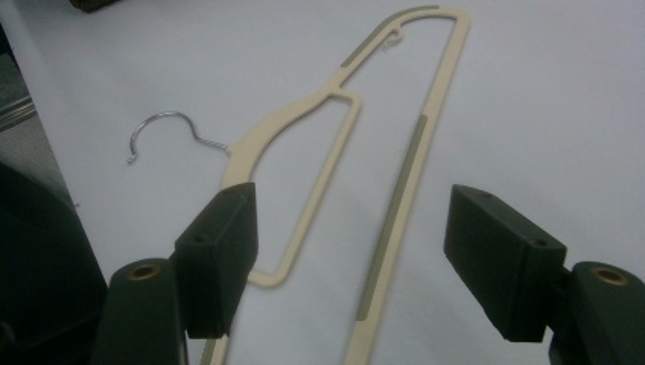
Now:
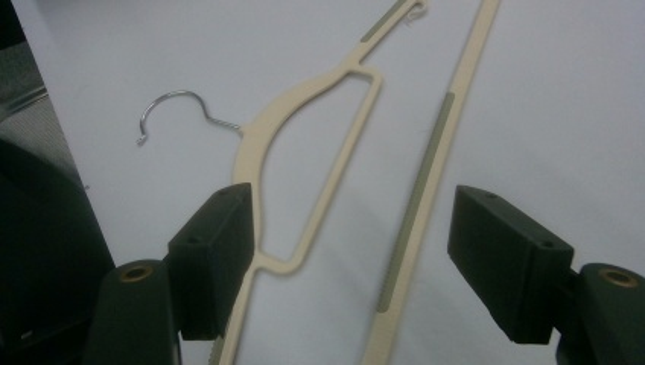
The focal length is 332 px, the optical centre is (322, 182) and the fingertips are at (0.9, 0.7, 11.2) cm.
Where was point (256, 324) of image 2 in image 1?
[243, 335]
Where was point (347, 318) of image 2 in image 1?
[329, 326]
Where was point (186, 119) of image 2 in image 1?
[175, 139]
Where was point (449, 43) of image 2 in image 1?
[422, 69]
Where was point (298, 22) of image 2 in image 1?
[283, 47]
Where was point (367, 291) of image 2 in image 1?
[347, 301]
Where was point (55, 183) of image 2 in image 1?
[43, 201]
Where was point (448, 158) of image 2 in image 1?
[421, 176]
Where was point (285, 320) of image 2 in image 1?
[270, 329]
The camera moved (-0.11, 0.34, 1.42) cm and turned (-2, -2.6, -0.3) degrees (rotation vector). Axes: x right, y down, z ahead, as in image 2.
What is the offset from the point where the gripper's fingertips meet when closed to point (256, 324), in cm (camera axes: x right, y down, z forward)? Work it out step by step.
In image 1: (243, 335)
Lens distortion: small
With the camera's turn undone = (243, 335) rotated by (2, 2.6, 0.3) degrees = (259, 319)
Parallax in y = 319 − 324 = -5 px, too small to triangulate
Depth by eye ≈ 16.9 cm
Right of the camera = (x − centre x) × depth / focal length = (256 − 322) × 16.9 / 332 = -3.4 cm
Down from the camera = (y − centre y) × depth / focal length = (324 − 182) × 16.9 / 332 = 7.2 cm
From the fingertips = (right, down, depth) − fingertips = (-3.4, 7.2, 16.9) − (0.9, 0.7, 11.2) = (-4.3, 6.5, 5.7) cm
Between the fingers? no
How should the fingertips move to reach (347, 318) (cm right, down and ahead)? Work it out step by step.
In image 1: (329, 326)
Lens distortion: small
With the camera's turn undone = (329, 326) rotated by (2, 2.6, 0.3) degrees = (343, 313)
Parallax in y = 313 − 318 = -5 px, too small to triangulate
Depth by eye ≈ 16.7 cm
Right of the camera = (x − centre x) × depth / focal length = (347 − 322) × 16.7 / 332 = 1.3 cm
Down from the camera = (y − centre y) × depth / focal length = (318 − 182) × 16.7 / 332 = 6.8 cm
From the fingertips = (right, down, depth) − fingertips = (1.3, 6.8, 16.7) − (0.9, 0.7, 11.2) = (0.4, 6.1, 5.5) cm
Between the fingers? no
